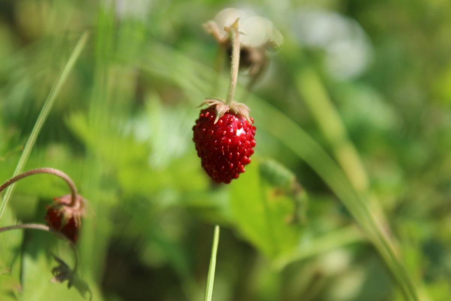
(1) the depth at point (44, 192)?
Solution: About 0.063 m
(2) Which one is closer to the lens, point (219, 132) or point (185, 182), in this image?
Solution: Point (219, 132)
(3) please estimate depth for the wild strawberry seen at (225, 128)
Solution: About 0.056 m
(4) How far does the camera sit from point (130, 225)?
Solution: About 0.076 m
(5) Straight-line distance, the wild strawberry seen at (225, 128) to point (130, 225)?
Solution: About 0.025 m
